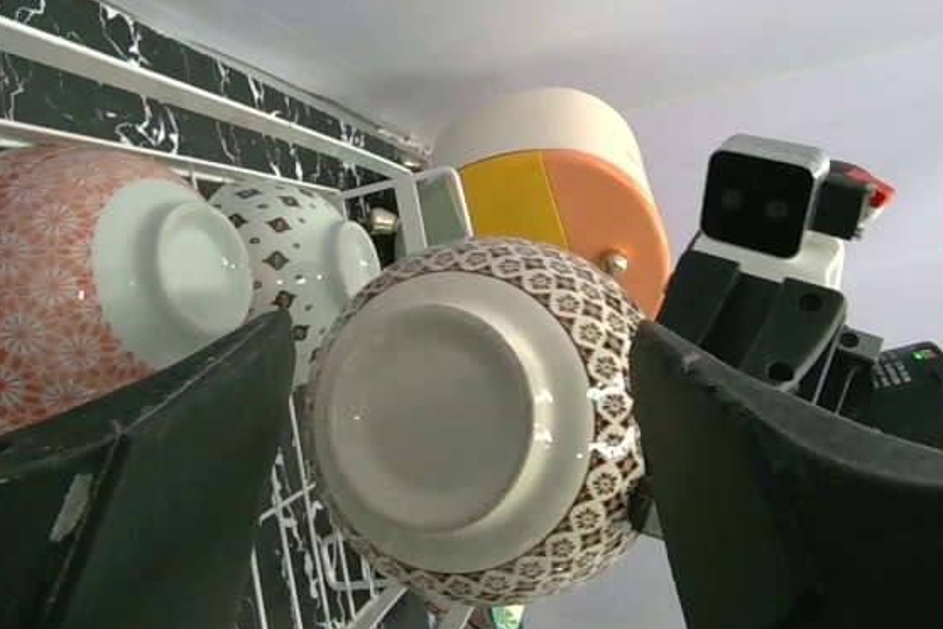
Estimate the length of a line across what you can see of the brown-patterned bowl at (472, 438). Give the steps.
Physical size: about 9.4 cm
Edge pixels: (474, 239), (474, 606)
Size in pixels = 606 - 239 = 367 px
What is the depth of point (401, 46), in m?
0.555
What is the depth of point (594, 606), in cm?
81.6
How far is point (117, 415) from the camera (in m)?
0.088
